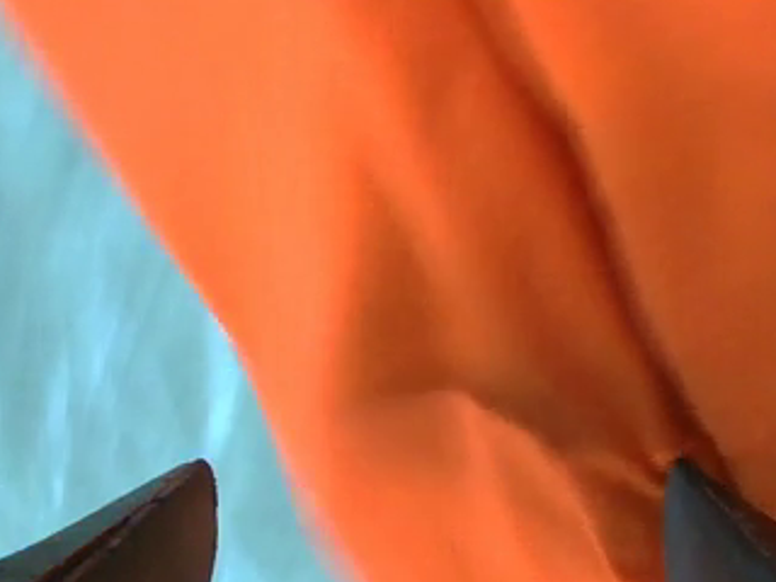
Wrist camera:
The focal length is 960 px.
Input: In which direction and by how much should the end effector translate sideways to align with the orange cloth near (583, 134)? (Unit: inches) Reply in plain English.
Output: The left-right offset of the orange cloth near (583, 134) with respect to the end effector is 0.8 inches right.
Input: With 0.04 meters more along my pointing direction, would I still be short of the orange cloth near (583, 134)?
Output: no
